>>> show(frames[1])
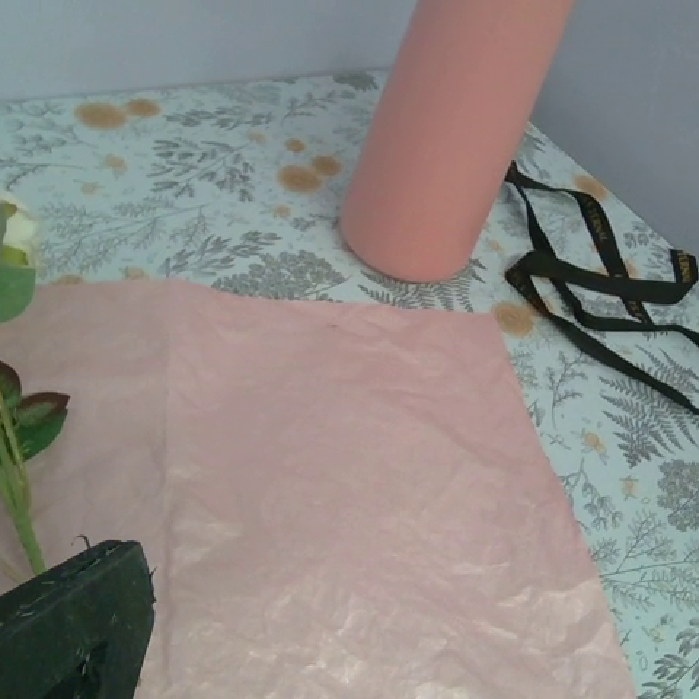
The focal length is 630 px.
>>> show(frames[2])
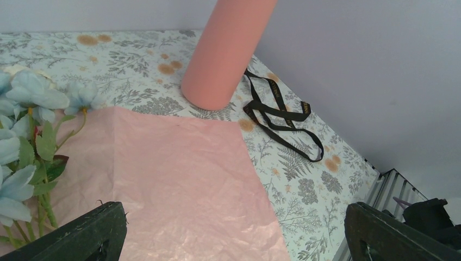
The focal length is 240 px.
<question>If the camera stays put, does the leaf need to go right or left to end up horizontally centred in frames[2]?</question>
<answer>right</answer>
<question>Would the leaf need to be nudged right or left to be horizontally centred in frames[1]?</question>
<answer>right</answer>
